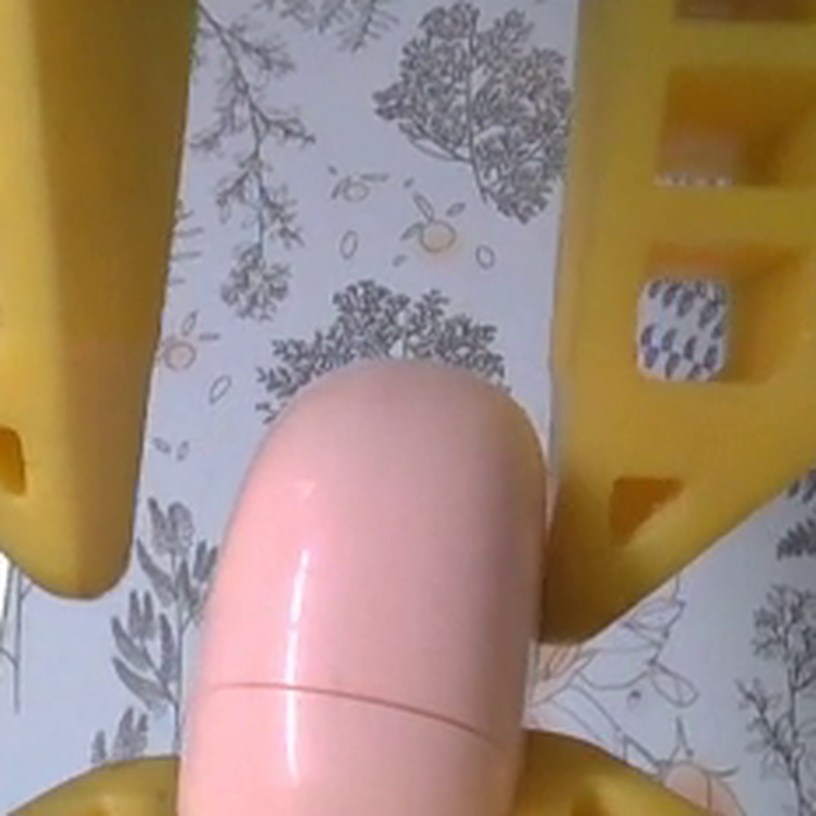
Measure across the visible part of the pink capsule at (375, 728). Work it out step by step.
Physical size ≈ 1.9 cm
Edges: (185, 701), (518, 749)
Size in pixels = √((518 − 185)² + (749 − 701)²) = 336 px
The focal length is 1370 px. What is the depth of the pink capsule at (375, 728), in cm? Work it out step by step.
Distance = focal length × physical size ÷ size in pixels = 1370 × 1.9 ÷ 336 = 7.7 cm
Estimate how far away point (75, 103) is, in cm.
9.9
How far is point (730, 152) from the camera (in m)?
0.10
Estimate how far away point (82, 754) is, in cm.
29.6
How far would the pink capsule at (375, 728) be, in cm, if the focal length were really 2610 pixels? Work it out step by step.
Distance = focal length × physical size ÷ size in pixels = 2610 × 1.9 ÷ 336 = 14.8 cm
